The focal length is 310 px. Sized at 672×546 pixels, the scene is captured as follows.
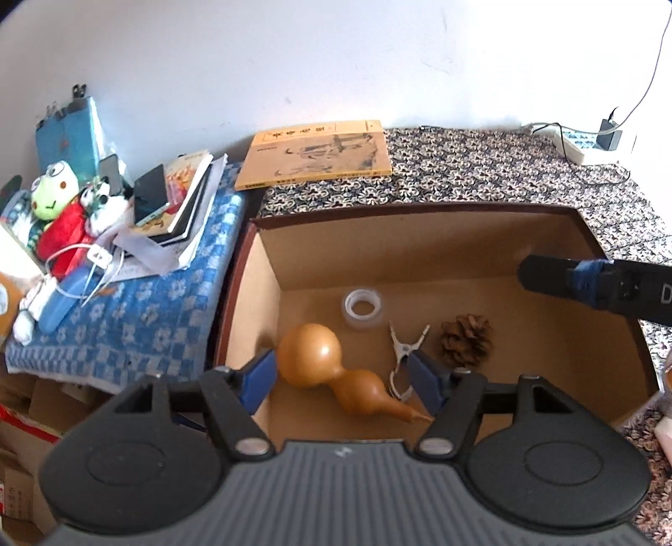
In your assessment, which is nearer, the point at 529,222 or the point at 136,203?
the point at 529,222

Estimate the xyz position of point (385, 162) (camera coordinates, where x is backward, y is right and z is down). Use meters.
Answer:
(-0.456, 0.061, -0.180)

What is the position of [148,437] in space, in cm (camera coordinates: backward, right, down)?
(-5.6, -4.6, 3.7)

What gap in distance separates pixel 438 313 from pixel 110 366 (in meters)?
0.405

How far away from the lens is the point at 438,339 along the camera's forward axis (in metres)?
0.286

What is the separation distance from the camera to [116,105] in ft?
1.476

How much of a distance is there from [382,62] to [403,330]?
0.457 meters

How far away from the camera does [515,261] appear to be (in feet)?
0.996

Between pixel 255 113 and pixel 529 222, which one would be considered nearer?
pixel 529 222

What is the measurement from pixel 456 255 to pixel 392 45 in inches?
15.69

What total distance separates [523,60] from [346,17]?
0.335 metres

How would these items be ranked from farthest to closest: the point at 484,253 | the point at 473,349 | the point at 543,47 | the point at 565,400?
the point at 543,47
the point at 484,253
the point at 473,349
the point at 565,400

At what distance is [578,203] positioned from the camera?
1.284 ft

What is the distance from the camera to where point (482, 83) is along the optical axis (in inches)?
18.27

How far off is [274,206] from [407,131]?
30.1 centimetres

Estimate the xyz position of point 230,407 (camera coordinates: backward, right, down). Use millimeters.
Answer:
(-74, -30, 33)

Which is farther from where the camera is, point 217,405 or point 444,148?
point 444,148

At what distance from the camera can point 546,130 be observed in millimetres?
502

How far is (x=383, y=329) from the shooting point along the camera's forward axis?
0.299m

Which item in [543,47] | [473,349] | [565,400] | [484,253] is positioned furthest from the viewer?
[543,47]

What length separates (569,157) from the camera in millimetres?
464

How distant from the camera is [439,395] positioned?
93 mm

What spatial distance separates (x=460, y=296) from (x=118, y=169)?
62.3 cm
